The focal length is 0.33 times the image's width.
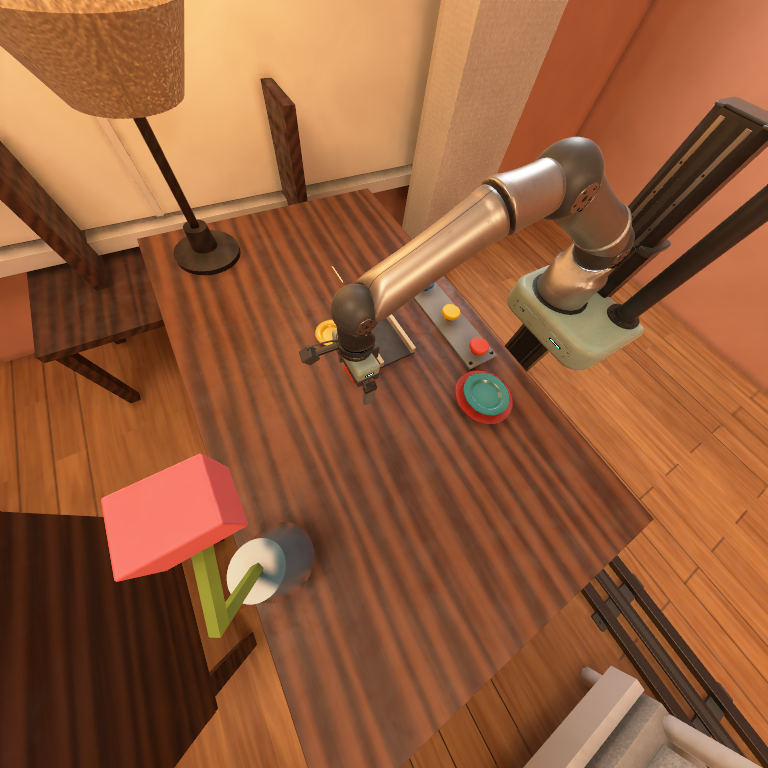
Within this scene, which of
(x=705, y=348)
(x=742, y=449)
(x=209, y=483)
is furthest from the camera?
(x=705, y=348)

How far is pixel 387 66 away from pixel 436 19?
0.245m

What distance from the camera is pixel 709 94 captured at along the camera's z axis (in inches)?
61.18

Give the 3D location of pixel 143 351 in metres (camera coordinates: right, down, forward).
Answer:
(-1.267, -0.171, 1.499)

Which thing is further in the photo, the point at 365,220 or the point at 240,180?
the point at 240,180

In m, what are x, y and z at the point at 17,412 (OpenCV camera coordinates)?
(-1.671, 0.130, 1.297)

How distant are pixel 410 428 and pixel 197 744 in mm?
1250

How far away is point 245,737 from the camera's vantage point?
0.923m

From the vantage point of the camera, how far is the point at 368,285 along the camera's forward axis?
1.347ft

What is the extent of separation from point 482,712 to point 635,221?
5.337 feet

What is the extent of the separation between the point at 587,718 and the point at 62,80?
1.892m

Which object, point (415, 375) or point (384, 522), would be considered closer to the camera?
point (384, 522)

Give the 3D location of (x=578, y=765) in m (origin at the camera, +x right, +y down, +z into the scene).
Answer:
(0.531, 1.041, 0.777)

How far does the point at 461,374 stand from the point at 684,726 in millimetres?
1126

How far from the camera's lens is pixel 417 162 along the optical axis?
1418 millimetres

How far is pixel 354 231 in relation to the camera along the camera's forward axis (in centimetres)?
98.5

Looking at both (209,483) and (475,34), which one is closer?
(209,483)

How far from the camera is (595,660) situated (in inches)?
43.67

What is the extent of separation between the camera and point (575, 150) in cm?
37.6

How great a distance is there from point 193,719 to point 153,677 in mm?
140

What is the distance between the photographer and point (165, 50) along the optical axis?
1.529ft

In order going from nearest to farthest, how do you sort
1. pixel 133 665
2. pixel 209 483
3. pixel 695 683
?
pixel 209 483, pixel 133 665, pixel 695 683

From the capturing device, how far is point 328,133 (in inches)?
49.78
